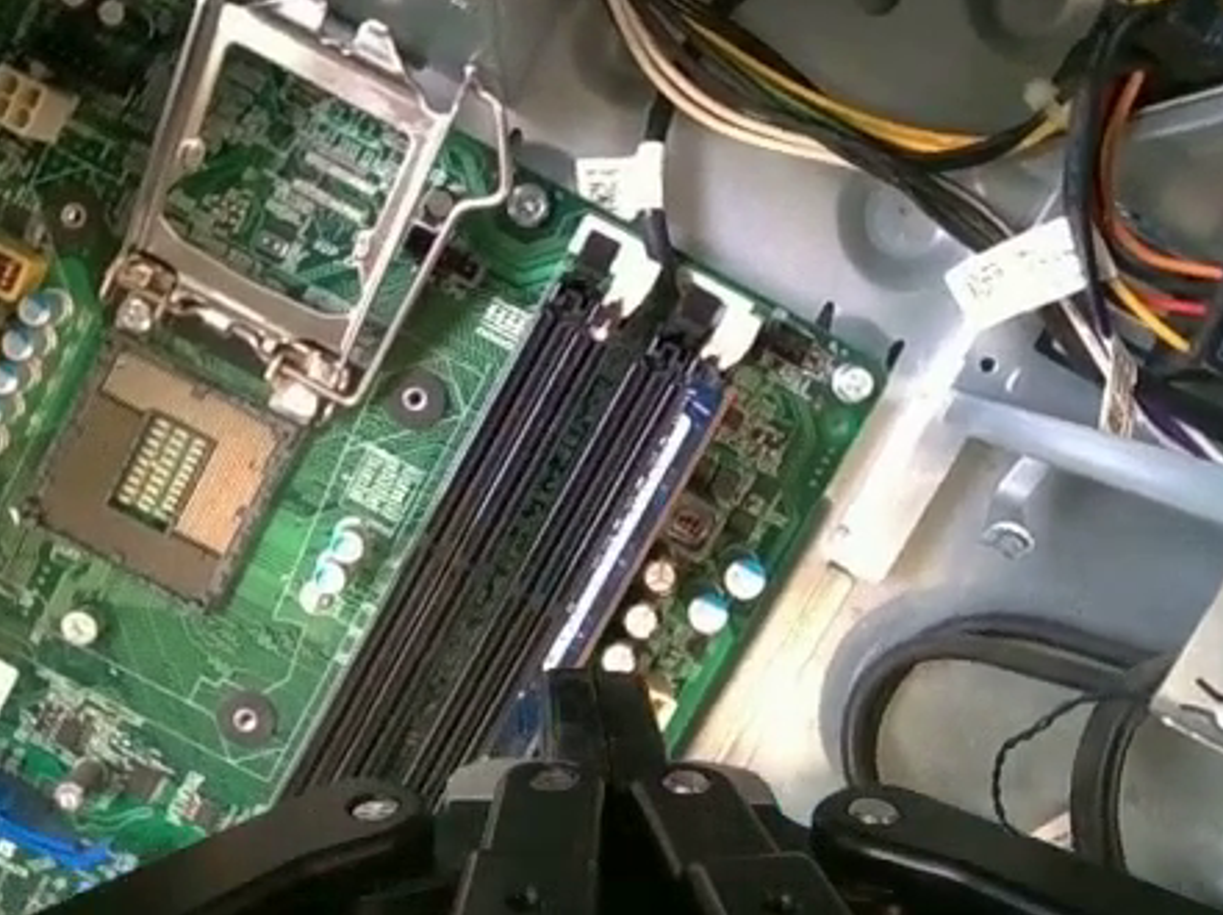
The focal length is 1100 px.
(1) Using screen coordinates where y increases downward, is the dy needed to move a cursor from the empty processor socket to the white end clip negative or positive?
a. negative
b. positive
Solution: a
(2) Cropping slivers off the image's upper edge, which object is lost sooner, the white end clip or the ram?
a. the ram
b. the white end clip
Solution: b
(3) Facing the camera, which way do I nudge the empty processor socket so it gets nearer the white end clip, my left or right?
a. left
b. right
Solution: a
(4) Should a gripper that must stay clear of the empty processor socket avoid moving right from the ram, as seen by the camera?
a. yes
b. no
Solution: b
